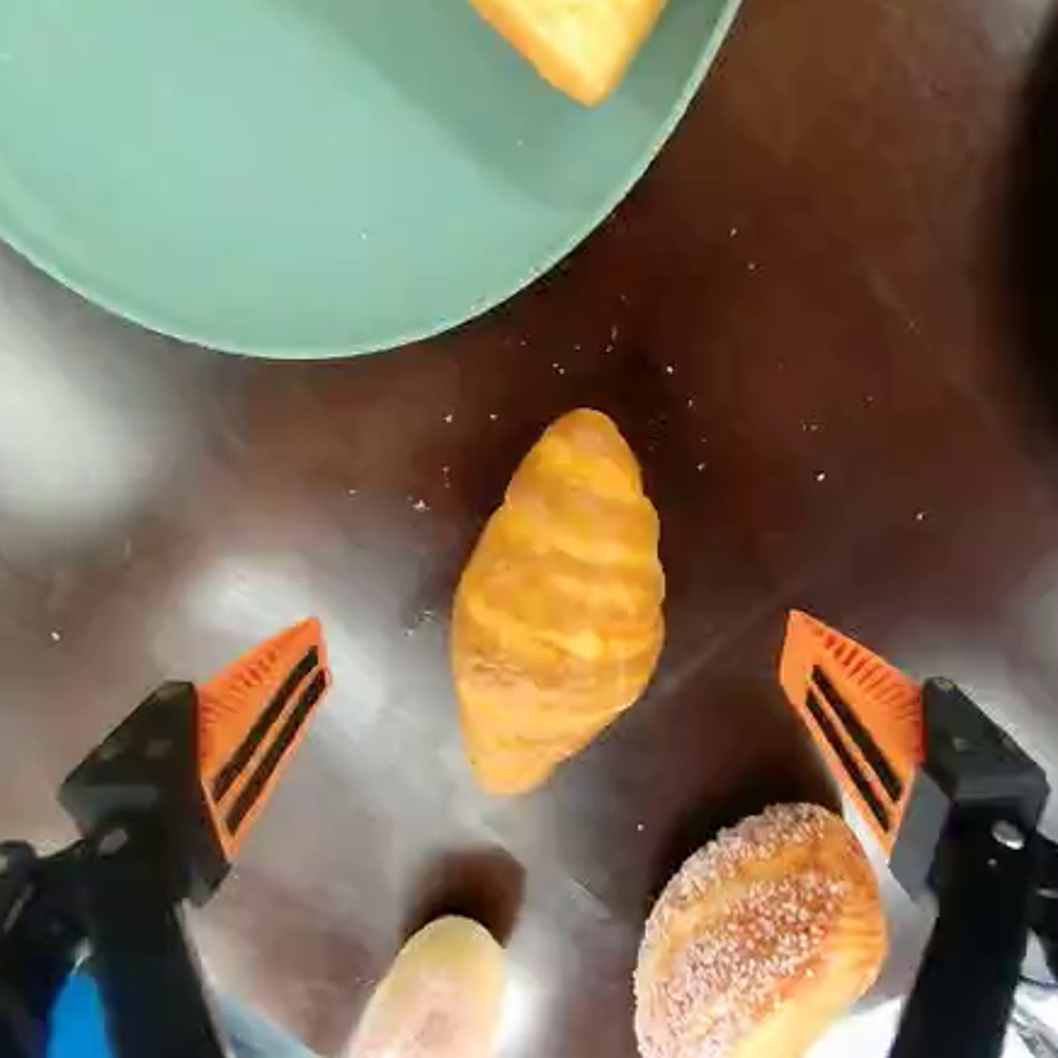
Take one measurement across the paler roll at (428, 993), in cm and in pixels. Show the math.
Actual size ~ 5.9 cm
Edge pixels: (372, 993), (503, 993)
Apparent size = 503 - 372 = 131 px
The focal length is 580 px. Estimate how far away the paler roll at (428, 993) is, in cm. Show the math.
Distance from the camera = focal length * actual size / apparent size = 580 * 5.9 / 131 = 26.1 cm
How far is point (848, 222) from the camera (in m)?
0.161
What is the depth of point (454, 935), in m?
0.264
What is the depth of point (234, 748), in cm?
12.8
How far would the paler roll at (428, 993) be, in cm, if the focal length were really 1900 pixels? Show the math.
Distance from the camera = focal length * actual size / apparent size = 1900 * 5.9 / 131 = 85.6 cm
